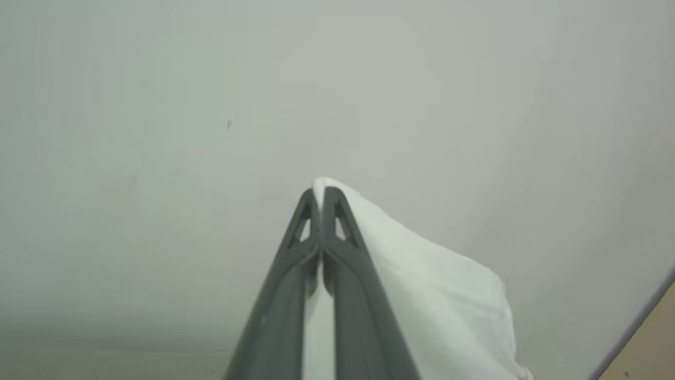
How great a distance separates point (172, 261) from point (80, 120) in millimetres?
221

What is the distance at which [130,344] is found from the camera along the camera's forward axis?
0.470 metres

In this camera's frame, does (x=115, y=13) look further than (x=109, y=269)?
No

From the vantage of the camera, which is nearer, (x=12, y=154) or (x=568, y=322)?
(x=12, y=154)

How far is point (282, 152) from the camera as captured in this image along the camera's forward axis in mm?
472

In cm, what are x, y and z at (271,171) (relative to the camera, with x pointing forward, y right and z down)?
(48.1, -9.7, -2.7)

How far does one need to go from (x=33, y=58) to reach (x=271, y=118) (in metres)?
0.278

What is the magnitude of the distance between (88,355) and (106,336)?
1.52 inches

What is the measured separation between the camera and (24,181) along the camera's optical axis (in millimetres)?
358

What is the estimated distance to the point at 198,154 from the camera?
435 millimetres

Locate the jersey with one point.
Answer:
(439, 297)

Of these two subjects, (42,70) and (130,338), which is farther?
(130,338)

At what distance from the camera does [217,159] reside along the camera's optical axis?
0.447 metres

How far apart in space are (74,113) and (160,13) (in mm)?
156

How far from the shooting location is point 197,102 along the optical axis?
415 millimetres

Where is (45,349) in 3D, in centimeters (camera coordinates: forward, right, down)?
(42.2, -41.0, 22.6)

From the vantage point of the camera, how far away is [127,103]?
38.3cm

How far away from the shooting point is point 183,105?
1.346ft
